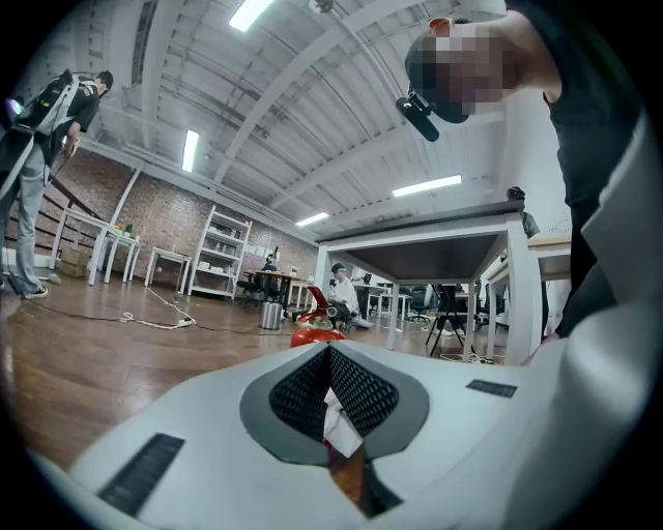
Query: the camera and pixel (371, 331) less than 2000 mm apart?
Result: no
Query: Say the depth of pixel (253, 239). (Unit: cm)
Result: 428.8 cm
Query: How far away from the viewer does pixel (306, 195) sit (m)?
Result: 4.064 m
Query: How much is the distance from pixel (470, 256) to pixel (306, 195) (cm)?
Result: 412.3 cm
